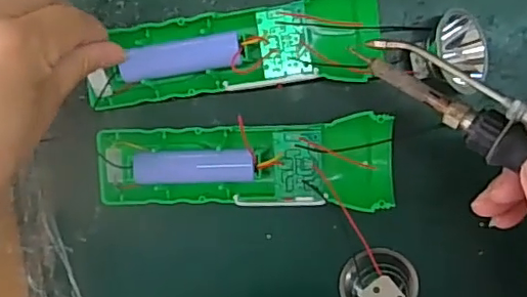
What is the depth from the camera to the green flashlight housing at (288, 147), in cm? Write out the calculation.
Edge pixels: (97, 169), (392, 162)
Physical size parallel to the image plane ≈ 16.3 cm
Size in the image = sqrt((392 - 97)^2 + (169 - 162)^2) = 295 px
Focal length ≈ 600 px
Depth = focal length * physical size / size in the image = 600 * 16.3 / 295 = 33.2 cm
